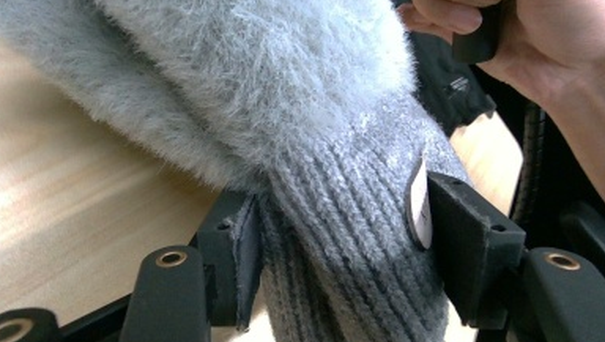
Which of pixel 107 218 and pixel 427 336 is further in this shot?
pixel 107 218

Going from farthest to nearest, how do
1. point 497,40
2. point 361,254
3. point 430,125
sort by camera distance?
point 497,40, point 430,125, point 361,254

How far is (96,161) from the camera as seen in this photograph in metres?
0.140

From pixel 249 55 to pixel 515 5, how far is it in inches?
6.35

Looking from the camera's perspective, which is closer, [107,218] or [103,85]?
[103,85]

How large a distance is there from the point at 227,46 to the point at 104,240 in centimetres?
9.7

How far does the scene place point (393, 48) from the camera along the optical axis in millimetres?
88

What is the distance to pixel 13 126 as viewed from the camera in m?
0.129

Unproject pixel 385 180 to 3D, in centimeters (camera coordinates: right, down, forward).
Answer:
(1.9, 0.2, 7.7)

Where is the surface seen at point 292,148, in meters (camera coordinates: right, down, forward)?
(-0.002, -0.005, 0.077)

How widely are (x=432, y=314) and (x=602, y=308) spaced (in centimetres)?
3.4

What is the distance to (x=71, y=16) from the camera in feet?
0.270

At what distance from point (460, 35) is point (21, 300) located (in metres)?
0.233

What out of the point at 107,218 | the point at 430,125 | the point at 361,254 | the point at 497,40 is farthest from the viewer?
the point at 497,40

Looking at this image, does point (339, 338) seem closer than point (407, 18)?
Yes

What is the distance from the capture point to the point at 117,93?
8.3cm

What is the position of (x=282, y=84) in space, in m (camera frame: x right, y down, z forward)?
(-0.004, -0.019, 0.075)

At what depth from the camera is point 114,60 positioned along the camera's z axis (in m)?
0.083

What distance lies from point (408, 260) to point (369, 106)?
0.123 ft

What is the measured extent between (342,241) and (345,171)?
0.61 inches

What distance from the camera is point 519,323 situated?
0.206 ft

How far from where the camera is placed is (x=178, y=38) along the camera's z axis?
75 mm

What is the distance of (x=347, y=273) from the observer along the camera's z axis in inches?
2.89
